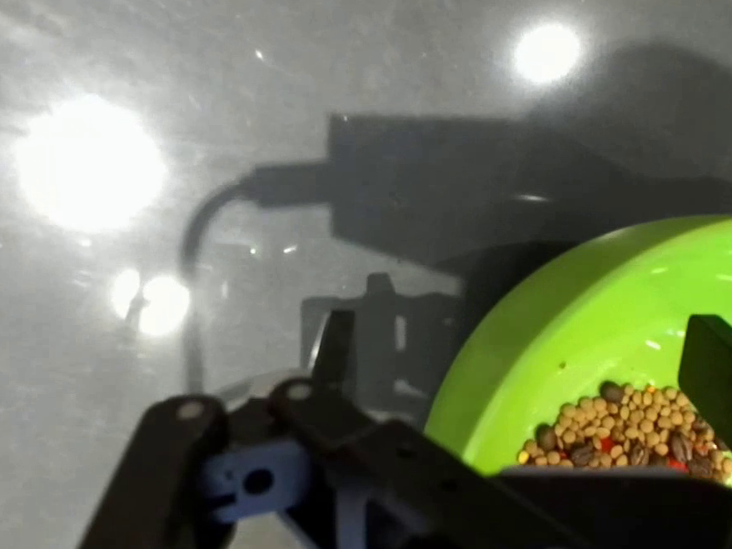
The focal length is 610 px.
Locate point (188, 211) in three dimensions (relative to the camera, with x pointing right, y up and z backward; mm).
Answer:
(-62, 22, -219)

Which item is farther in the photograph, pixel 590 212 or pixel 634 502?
pixel 590 212

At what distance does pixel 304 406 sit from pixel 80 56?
159 mm

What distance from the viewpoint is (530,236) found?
239 millimetres

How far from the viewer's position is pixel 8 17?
204 mm

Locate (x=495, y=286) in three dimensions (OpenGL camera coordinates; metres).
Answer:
(0.051, -0.005, -0.240)

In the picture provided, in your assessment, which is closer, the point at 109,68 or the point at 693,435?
the point at 109,68

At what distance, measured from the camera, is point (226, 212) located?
22.1cm

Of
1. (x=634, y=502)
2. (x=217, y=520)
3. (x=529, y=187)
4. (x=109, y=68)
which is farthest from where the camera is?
(x=529, y=187)

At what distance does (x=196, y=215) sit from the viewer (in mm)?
220

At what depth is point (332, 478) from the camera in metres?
0.097

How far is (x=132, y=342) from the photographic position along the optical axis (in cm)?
22.3

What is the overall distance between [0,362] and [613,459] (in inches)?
9.26

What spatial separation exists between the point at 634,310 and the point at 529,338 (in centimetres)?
9.9

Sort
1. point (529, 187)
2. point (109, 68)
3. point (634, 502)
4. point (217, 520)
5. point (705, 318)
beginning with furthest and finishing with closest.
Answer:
point (529, 187) > point (109, 68) > point (705, 318) > point (217, 520) > point (634, 502)

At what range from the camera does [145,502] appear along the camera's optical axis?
8.8cm

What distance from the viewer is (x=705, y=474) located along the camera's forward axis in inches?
10.08

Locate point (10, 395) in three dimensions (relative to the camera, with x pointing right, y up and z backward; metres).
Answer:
(-0.122, -0.041, -0.220)

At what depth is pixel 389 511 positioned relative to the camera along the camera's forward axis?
0.086 meters

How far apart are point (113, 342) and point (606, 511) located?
0.183 metres

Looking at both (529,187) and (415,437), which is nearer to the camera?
(415,437)

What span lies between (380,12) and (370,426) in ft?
0.557

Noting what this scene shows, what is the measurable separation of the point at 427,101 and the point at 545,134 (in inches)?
1.93
